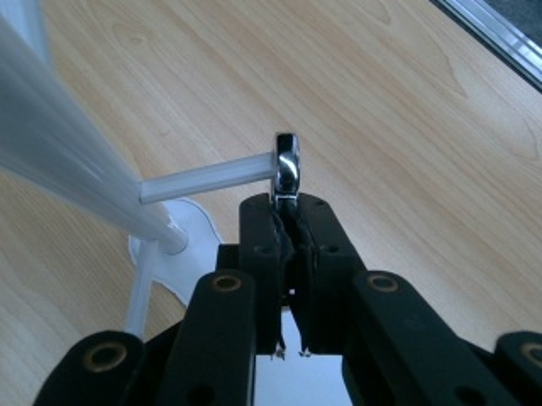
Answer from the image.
What's the depth of pixel (x=156, y=136) in this frame?
(A) 58.8 centimetres
(B) 12.7 centimetres
(C) 27.3 centimetres
(C) 27.3 centimetres
What distance separates pixel (x=215, y=87) from the camera?
(A) 4.2 centimetres
(B) 15.1 centimetres
(C) 28.5 centimetres
(D) 8.0 centimetres
(C) 28.5 centimetres
Who is nearer to the camera, pixel (x=387, y=296) or pixel (x=420, y=36)?
(A) pixel (x=387, y=296)
(B) pixel (x=420, y=36)
(A) pixel (x=387, y=296)
Work out how far pixel (x=207, y=303) is from pixel (x=156, y=136).
(A) 41.0 centimetres
(B) 23.0 centimetres
(C) 13.0 centimetres
(B) 23.0 centimetres
I'd like the distance from the camera to pixel (x=248, y=131).
(A) 28.0 centimetres
(B) 54.5 centimetres
(A) 28.0 centimetres
How far away from the viewer does pixel (x=207, y=303) sit?
(A) 4.0 centimetres
(B) 6.7 centimetres
(C) 2.4 centimetres
(D) 11.1 centimetres
(B) 6.7 centimetres
Estimate how far from the lens pixel (x=254, y=82) is.
(A) 54.9 centimetres
(B) 104.4 centimetres
(C) 28.9 centimetres
(C) 28.9 centimetres
